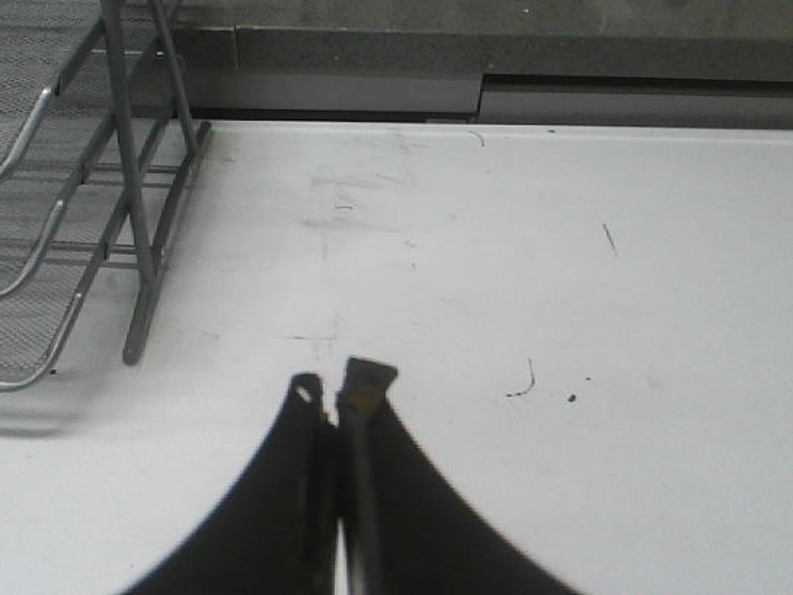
Aligning with the rack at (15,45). Lateral correction? Vertical correction?
(1) left by 199 mm, up by 20 mm (2) right by 199 mm, up by 20 mm
-> 1
Tool tip moves 800 mm along its heading. Still short of the rack afterwards?
(1) No (2) Yes
-> 1
